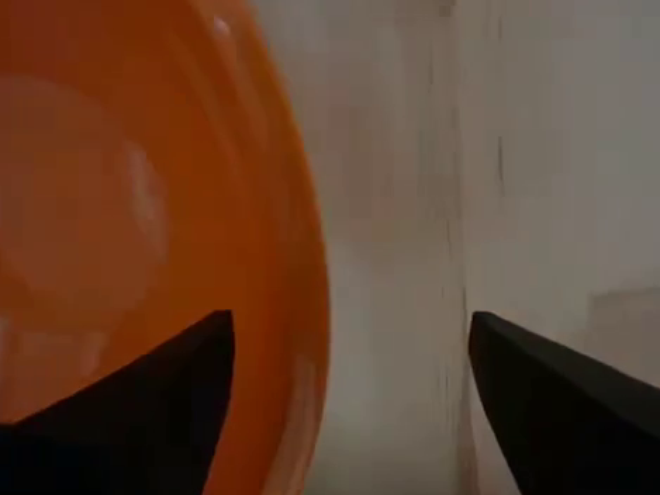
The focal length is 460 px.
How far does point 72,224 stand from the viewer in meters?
0.160

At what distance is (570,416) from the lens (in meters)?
0.072

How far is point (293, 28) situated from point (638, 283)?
0.150 metres

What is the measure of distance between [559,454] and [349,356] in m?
0.110

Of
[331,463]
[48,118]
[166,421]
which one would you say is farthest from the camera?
[331,463]

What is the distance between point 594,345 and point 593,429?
12.5 centimetres

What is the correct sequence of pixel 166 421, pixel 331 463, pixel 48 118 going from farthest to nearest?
pixel 331 463, pixel 48 118, pixel 166 421

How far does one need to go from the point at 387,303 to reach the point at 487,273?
38 mm

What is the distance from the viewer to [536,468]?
0.265 feet

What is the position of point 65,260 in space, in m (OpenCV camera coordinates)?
(-0.098, 0.005, 0.162)

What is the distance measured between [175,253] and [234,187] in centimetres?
3.4

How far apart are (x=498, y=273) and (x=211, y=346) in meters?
0.119

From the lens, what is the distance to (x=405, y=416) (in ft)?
0.614

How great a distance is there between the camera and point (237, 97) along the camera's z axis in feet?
0.502

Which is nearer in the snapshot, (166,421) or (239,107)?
(166,421)

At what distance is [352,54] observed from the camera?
14.9cm

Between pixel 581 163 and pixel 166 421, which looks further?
pixel 581 163

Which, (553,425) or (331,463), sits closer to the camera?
(553,425)

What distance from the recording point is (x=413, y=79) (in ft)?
0.496

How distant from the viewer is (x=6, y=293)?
16.3cm

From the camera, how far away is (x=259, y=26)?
5.81 inches

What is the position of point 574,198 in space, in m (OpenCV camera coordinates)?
(0.084, -0.017, 0.161)

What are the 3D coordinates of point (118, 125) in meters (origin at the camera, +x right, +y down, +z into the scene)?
(-0.074, -0.042, 0.155)
